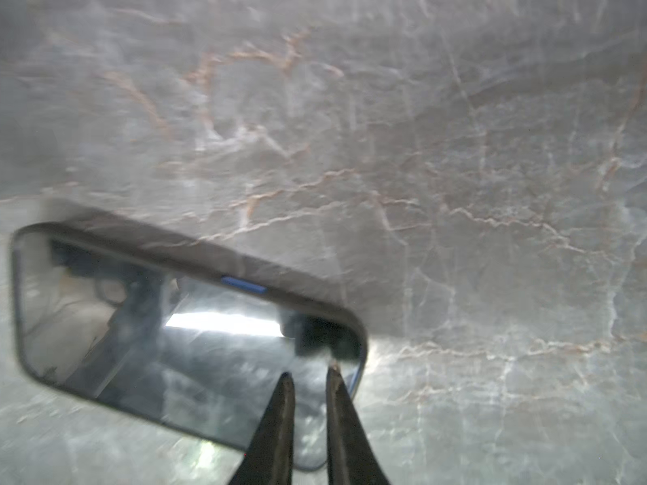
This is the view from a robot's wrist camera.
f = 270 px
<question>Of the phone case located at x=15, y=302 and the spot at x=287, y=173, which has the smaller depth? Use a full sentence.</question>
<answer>In the depth comparison of the phone case located at x=15, y=302 and the spot at x=287, y=173, the closer one is the spot at x=287, y=173.</answer>
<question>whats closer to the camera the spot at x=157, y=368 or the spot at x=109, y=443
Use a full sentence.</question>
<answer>Measured from the camera, the closer of the spot at x=157, y=368 and the spot at x=109, y=443 is the spot at x=157, y=368.</answer>
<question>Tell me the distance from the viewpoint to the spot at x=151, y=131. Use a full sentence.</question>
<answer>The spot at x=151, y=131 appears at a camera distance of 10.1 cm.</answer>
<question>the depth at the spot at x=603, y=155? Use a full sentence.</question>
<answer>From where the picture was taken, the spot at x=603, y=155 is about 9.1 cm away.</answer>
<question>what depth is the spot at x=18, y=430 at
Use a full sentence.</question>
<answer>The spot at x=18, y=430 lies at roughly 14.8 cm from the camera.</answer>
